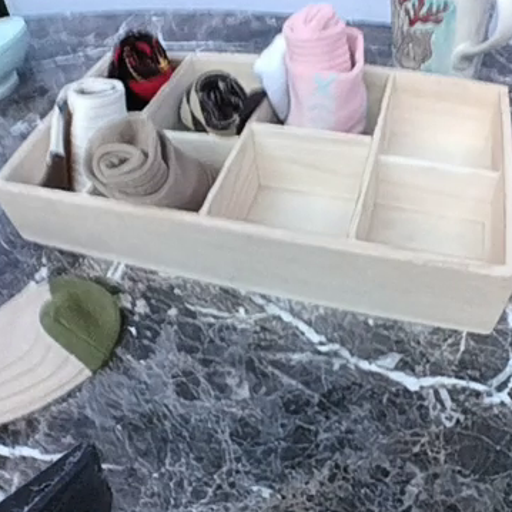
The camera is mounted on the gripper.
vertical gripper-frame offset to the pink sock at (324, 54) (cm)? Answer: up by 6.6 centimeters
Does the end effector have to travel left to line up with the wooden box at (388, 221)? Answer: nope
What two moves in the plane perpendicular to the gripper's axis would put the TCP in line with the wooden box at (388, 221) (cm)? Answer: right by 4.2 centimeters, down by 3.0 centimeters
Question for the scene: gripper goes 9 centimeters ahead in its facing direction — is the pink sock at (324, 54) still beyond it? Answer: yep
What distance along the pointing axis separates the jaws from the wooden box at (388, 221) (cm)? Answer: approx. 20.0 centimeters
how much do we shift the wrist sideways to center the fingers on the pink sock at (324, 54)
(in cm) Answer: right by 0.4 centimeters
